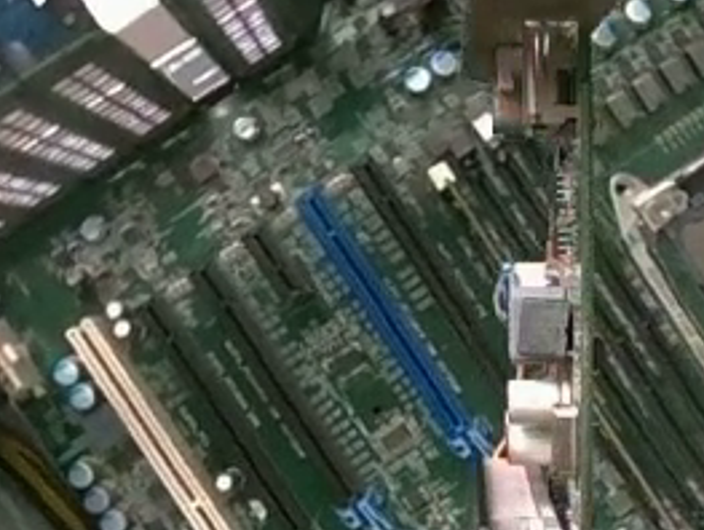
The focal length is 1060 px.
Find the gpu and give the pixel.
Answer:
[534,86]

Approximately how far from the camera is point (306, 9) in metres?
0.332

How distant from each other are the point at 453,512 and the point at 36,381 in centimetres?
14.0

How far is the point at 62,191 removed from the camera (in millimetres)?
346

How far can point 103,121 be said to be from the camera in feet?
0.995

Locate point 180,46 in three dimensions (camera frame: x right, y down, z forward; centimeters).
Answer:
(-4.4, -5.7, 28.5)

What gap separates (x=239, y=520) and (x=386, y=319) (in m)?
0.081

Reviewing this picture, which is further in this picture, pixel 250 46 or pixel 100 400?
pixel 100 400

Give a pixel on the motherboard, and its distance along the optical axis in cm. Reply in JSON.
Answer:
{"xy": [285, 424], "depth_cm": 34.4}

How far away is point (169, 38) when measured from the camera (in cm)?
27.6

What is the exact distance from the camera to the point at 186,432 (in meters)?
0.348

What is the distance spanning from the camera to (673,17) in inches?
13.33

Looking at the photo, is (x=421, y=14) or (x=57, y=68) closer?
(x=57, y=68)

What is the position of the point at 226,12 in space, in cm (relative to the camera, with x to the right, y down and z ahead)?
(-3.2, -6.5, 27.9)

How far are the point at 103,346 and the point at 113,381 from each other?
0.037ft

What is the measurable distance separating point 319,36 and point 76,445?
15.4 cm

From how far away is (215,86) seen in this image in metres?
0.338

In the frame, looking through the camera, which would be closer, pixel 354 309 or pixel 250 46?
pixel 250 46

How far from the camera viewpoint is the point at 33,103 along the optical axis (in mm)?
261
